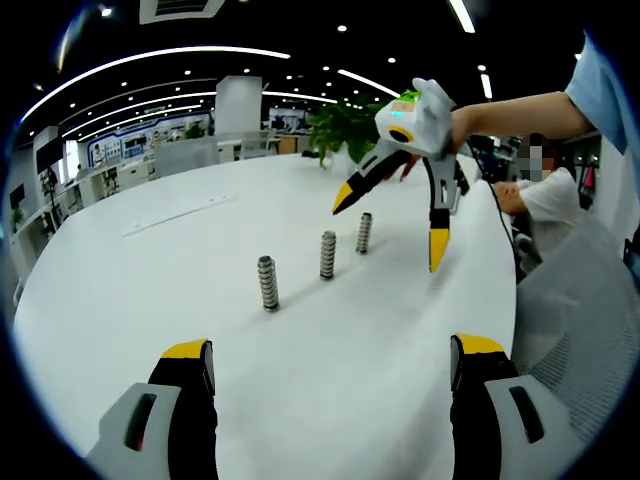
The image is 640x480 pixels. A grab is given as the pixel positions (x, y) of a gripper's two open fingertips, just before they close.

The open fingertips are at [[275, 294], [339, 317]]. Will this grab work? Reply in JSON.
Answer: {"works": false, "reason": "finger_hits_object"}

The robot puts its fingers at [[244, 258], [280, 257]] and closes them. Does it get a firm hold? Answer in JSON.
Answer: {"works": false, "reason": "misses"}

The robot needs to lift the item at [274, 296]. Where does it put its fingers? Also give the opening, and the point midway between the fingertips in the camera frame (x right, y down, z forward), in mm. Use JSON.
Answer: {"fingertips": [[243, 285], [295, 288]], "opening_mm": 50, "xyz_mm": [-55, 40, 188]}

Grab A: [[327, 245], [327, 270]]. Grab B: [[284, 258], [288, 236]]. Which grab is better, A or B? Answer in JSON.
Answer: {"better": "A", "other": "misses"}

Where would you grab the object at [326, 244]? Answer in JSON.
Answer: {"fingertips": [[312, 256], [342, 257]]}

